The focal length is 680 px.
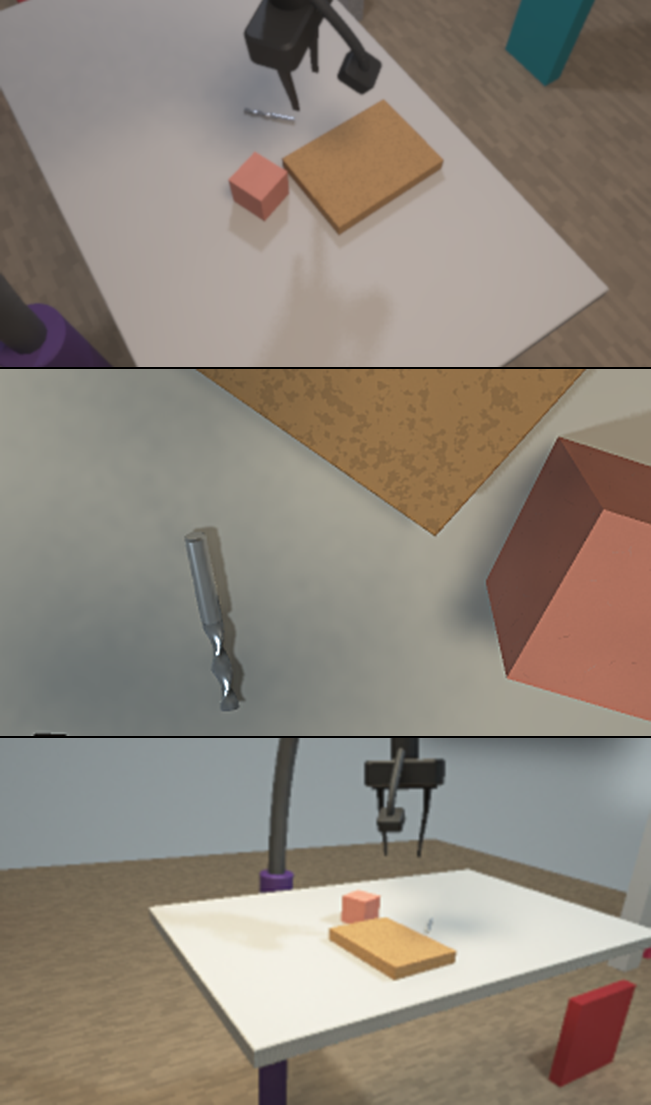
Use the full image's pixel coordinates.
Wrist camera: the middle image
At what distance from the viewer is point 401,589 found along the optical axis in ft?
0.84

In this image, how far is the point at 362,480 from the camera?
211 mm

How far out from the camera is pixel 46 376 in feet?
0.76

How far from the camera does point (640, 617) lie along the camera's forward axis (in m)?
0.19

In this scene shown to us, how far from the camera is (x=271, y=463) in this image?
0.24 m

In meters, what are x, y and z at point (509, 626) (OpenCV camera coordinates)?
(0.058, 0.023, 0.212)

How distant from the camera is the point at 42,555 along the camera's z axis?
0.26 meters

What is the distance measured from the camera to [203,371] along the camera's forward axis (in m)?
0.20

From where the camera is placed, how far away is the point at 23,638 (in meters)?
0.28

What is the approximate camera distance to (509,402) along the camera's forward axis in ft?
0.64
